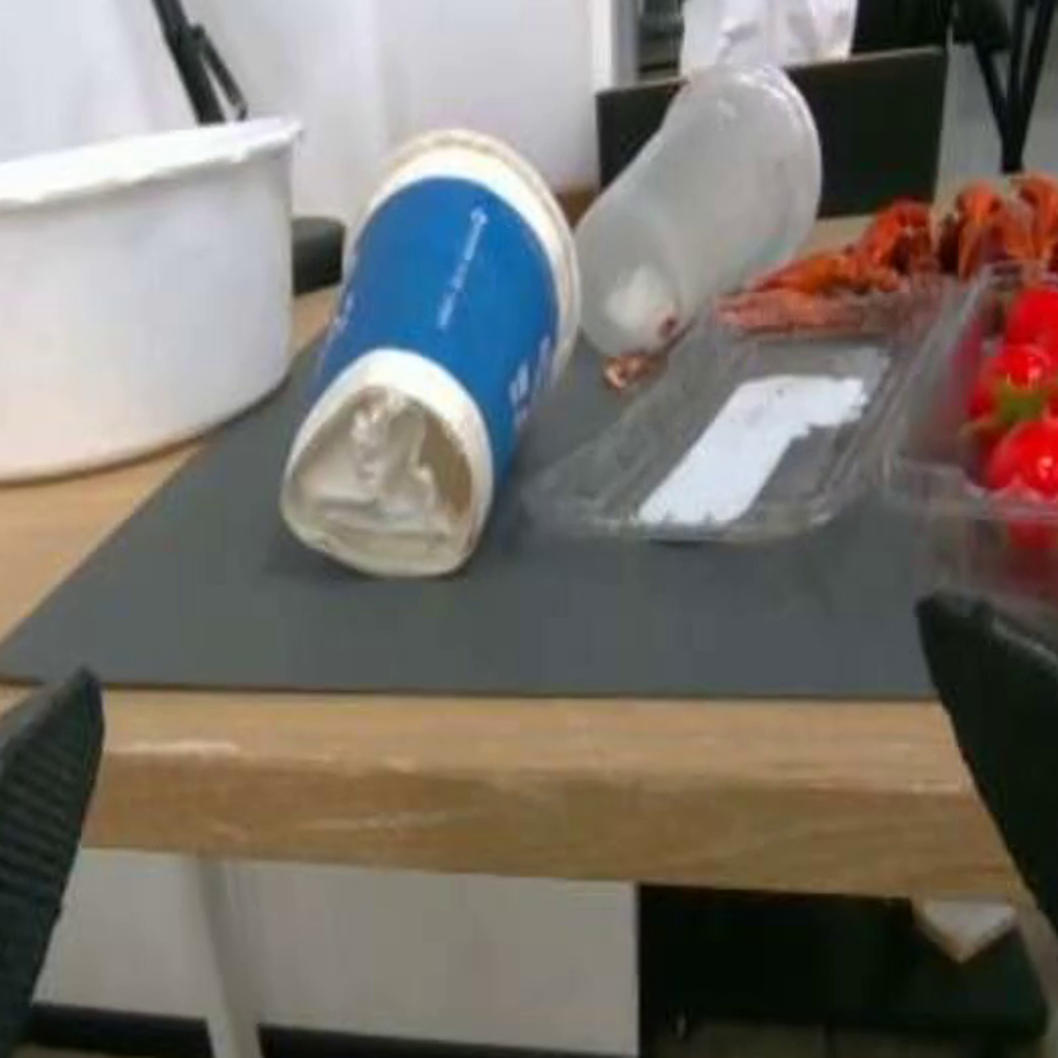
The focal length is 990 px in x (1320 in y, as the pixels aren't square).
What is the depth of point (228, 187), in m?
0.42
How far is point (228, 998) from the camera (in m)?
1.15
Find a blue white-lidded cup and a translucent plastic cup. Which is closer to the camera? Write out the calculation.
Blue white-lidded cup: at (437, 376), depth ≈ 28.5 cm
Translucent plastic cup: at (701, 204), depth ≈ 47.0 cm
Depths: 28.5 < 47.0
Closer to the camera: blue white-lidded cup
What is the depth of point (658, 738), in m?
0.23
